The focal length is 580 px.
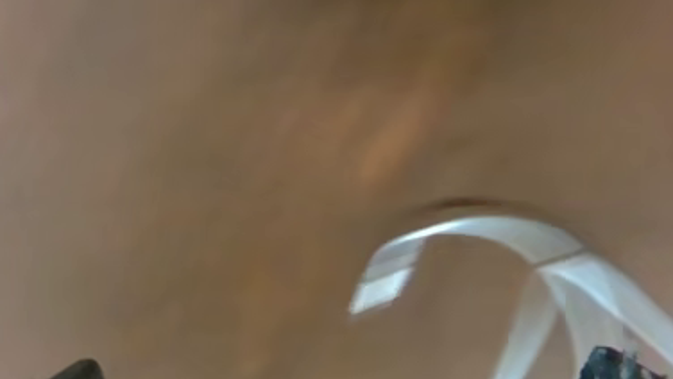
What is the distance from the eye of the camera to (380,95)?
263mm

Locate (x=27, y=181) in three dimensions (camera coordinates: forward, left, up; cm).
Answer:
(37.5, 20.1, 0.5)

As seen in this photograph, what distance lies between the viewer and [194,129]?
0.312 metres

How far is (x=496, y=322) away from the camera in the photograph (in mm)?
241

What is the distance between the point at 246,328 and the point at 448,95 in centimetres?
15.4

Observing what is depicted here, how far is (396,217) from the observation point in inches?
10.25

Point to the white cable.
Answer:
(550, 260)

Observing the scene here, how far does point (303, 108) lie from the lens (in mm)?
282

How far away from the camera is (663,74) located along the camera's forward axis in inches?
8.38

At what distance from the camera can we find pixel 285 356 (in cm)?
28.8

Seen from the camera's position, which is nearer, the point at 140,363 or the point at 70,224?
the point at 140,363

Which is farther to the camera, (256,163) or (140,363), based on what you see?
(140,363)

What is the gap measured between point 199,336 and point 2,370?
179 mm

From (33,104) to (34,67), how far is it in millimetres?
24

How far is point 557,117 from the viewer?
0.229 metres

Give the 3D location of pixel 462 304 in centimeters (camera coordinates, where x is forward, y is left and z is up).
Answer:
(24.7, -5.4, -4.9)

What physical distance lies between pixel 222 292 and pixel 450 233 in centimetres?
12.7

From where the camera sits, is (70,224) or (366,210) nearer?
(366,210)
